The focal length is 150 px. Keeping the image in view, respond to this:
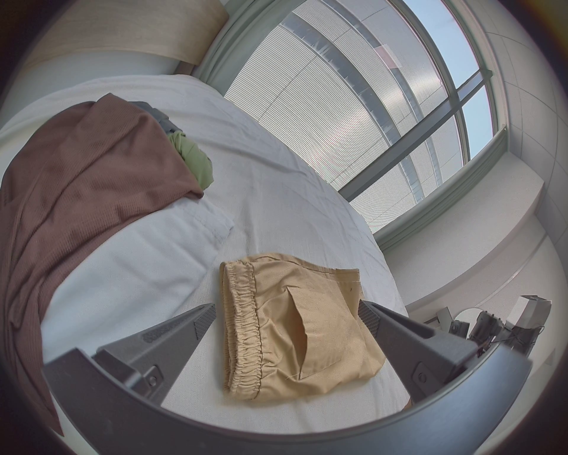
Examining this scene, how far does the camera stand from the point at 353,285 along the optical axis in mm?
365

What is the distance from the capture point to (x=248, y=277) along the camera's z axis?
0.559ft

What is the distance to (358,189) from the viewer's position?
1.35m

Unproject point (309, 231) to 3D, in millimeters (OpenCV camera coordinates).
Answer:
(74, 10, 438)

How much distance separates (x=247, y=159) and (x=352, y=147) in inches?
44.69

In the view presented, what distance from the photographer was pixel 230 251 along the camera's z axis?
225 mm

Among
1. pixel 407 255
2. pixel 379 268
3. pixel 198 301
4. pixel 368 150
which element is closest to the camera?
pixel 198 301

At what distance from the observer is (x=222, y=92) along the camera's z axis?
30.00 inches

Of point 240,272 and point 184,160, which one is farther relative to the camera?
point 184,160

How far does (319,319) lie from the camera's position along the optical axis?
0.19 meters

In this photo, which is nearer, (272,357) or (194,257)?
(272,357)

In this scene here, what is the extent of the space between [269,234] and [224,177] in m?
0.16

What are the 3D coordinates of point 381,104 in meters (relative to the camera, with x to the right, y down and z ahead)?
(0.788, -1.001, 0.902)

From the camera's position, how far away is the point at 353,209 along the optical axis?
1314mm

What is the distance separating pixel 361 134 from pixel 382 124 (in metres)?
0.23

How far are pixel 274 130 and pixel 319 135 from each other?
0.35 meters

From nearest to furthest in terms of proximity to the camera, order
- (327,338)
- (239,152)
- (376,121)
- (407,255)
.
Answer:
(327,338), (239,152), (376,121), (407,255)

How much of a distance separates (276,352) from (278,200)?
1.151 feet

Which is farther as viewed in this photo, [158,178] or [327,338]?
[327,338]

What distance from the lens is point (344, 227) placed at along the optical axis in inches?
29.31

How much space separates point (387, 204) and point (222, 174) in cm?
175.2

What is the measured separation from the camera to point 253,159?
46.1 cm

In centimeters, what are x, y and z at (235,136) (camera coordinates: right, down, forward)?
(-17.0, -31.9, 47.0)
